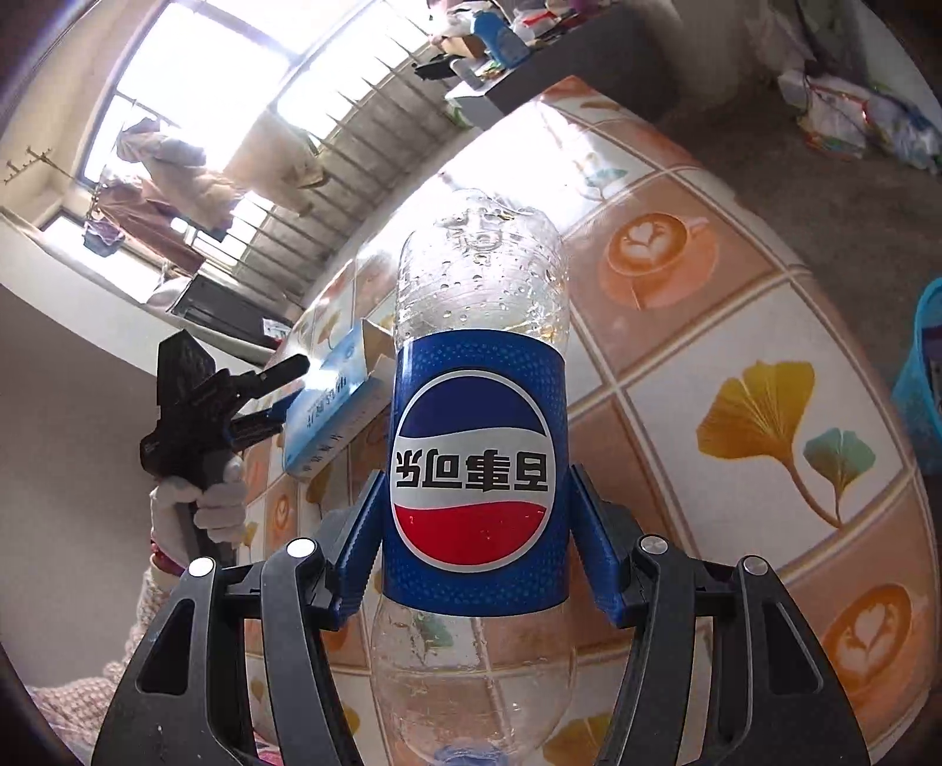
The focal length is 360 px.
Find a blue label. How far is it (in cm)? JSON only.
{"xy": [476, 533], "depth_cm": 8.2}
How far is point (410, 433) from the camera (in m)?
0.095
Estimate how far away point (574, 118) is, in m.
0.241
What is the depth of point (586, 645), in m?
0.109
